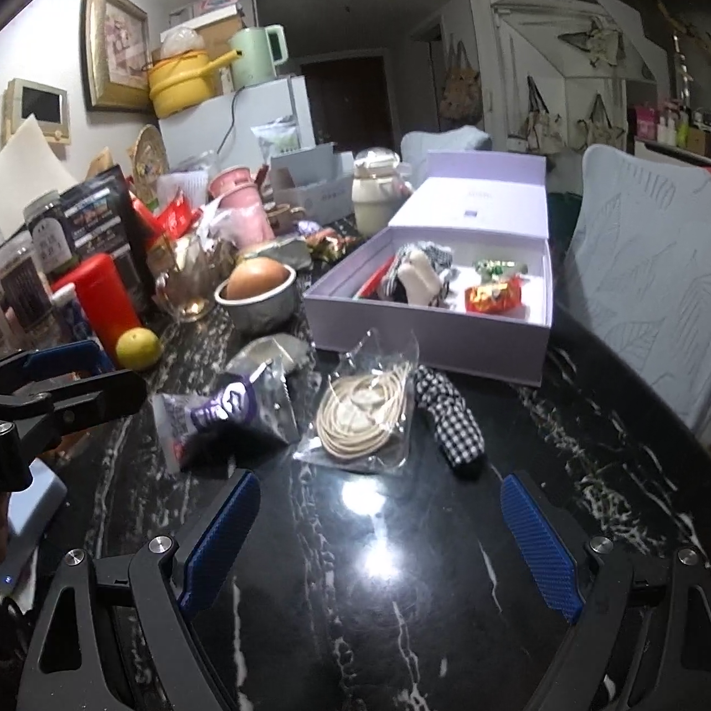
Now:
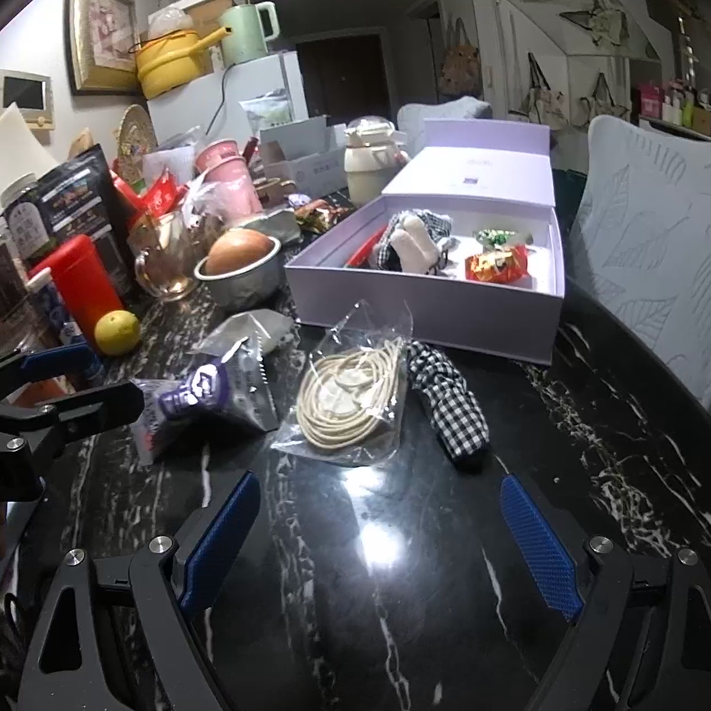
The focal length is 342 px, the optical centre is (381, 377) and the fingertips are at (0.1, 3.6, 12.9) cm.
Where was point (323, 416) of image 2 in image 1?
[341, 430]
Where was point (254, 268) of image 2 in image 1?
[272, 295]
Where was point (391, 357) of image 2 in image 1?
[400, 380]
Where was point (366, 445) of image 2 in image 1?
[380, 455]
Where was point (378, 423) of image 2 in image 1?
[390, 436]
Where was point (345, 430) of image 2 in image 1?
[361, 442]
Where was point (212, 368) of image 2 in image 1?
[240, 387]
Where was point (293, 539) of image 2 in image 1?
[315, 536]
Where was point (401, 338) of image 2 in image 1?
[408, 363]
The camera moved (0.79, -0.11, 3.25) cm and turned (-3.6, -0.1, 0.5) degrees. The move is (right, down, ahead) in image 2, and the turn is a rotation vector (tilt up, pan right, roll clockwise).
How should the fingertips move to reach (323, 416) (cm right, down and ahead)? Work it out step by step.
In image 1: (341, 430)
Lens distortion: small
Corrected for the turn = (341, 430) rotated by (3.6, 0.1, -0.5) degrees = (342, 409)
Shift in x = 342 - 323 = 19 px
Pixels from centre = 342 - 381 = -39 px
Depth = (focal length · move right - pixels from centre · move ahead) / shift = (342 · 0.79 - (-39) · 3.25) / 19 = (270.18 - (-126.75)) / 19 = 396.93 / 19 = 20.9 cm
Right of the camera = (x - centre x) · depth / focal length = (323 - 381) · 20.9 / 342 = -3.5 cm
Down from the camera = (y - centre y) · depth / focal length = (416 - 377) · 20.9 / 342 = 2.4 cm
From the fingertips = (right, down, depth) - fingertips = (-3.5, 2.4, 20.9) - (0.1, 3.6, 12.9) = (-3.6, -1.2, 8.0) cm
Between the fingers? no
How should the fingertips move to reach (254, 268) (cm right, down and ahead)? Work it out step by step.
In image 1: (272, 295)
Lens distortion: too large to triangulate
Depth ≈ 29.9 cm
Right of the camera ≈ -12.1 cm
Down from the camera ≈ -10.4 cm
From the fingertips = (right, down, depth) - fingertips = (-12.1, -10.4, 29.9) - (0.1, 3.6, 12.9) = (-12.2, -14.0, 17.0) cm
Between the fingers? no
